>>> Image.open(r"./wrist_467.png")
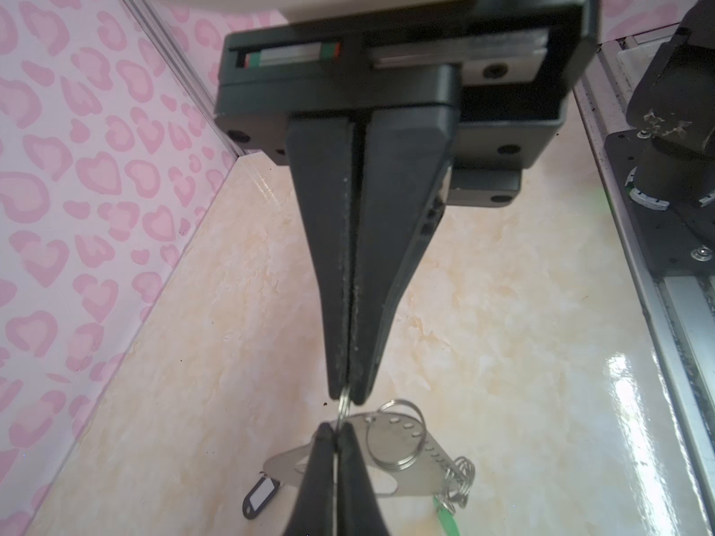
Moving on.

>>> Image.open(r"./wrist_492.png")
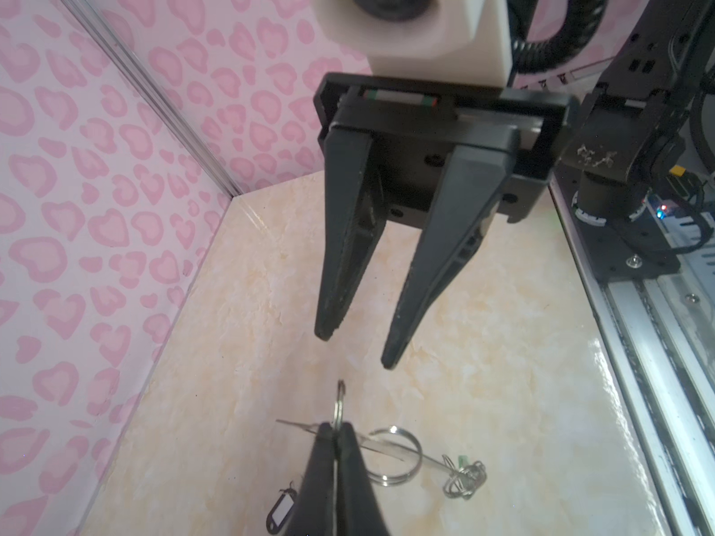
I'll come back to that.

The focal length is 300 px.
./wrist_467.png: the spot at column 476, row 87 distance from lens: 0.087 metres
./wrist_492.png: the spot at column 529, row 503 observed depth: 0.288 metres
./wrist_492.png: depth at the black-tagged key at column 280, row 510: 0.348 metres
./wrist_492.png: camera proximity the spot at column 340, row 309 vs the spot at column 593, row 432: the spot at column 340, row 309
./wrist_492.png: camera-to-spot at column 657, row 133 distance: 0.294 metres
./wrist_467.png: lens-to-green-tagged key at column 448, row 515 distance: 0.262 metres
